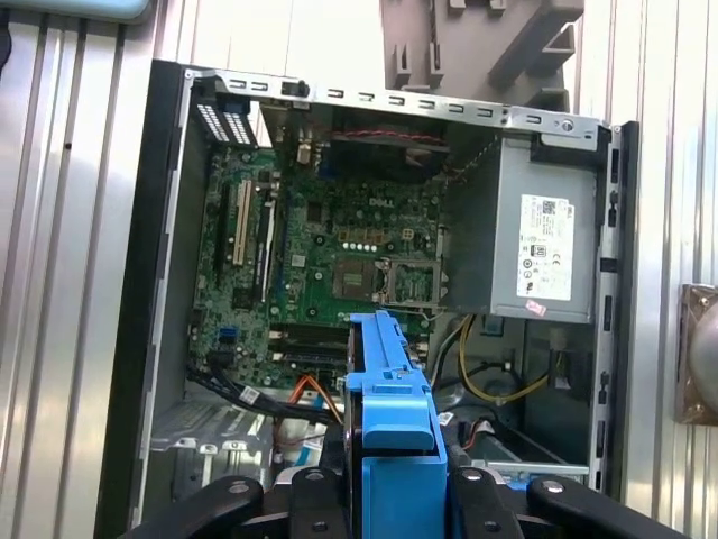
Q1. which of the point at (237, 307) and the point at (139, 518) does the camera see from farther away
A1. I'd go with the point at (237, 307).

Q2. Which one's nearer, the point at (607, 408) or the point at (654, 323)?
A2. The point at (607, 408) is the nearer one.

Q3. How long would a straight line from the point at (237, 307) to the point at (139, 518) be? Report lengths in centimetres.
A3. The distance is about 20.7 centimeters.

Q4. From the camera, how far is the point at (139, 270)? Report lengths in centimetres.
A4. Close to 29.6 centimeters.

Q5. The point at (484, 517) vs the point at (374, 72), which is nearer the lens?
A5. Looks like the point at (484, 517).

